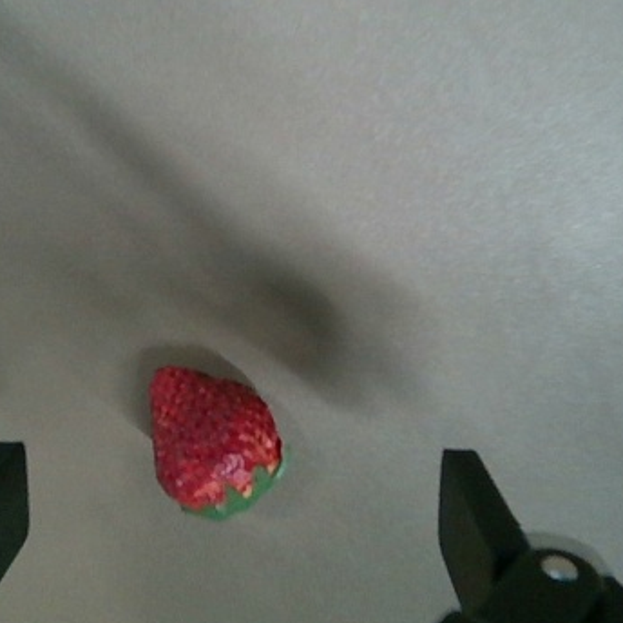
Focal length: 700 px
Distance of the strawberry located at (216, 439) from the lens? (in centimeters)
About 16.6 cm

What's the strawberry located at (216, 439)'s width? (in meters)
About 0.031 m

